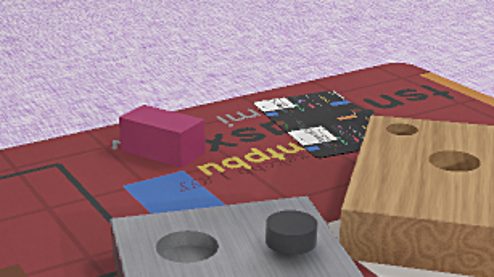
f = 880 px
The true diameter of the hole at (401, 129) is 15 mm.
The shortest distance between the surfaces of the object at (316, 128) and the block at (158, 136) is 52 mm.
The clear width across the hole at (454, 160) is 23 mm.
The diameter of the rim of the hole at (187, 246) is 25 mm.
